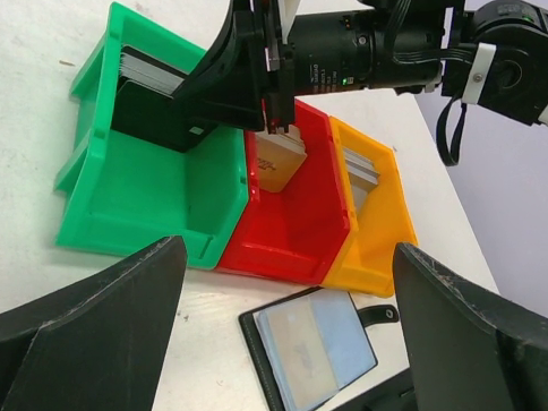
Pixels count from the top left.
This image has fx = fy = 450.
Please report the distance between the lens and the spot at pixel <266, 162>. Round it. 45 cm from the camera.
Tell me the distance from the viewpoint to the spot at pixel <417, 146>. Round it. That's 81 cm.
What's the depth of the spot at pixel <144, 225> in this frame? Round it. I'd estimate 32 cm.
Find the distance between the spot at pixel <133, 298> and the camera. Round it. Estimated at 11 cm.
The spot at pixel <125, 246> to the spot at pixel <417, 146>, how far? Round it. Straight line: 63 cm.
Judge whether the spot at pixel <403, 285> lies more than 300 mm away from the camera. no
